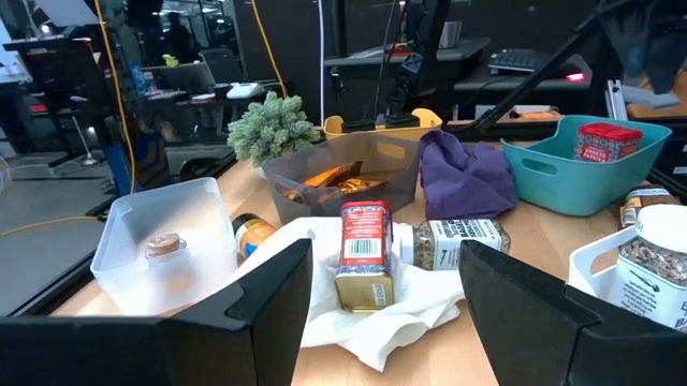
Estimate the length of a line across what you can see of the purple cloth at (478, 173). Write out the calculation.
Actual size ≈ 13.0 cm
Endpoints: (421, 175), (513, 173)
Size in the image = sqrt((513 - 421)^2 + (175 - 173)^2) = 92 px
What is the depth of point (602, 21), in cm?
37.4
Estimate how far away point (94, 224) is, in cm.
259.0
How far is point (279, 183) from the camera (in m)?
0.449
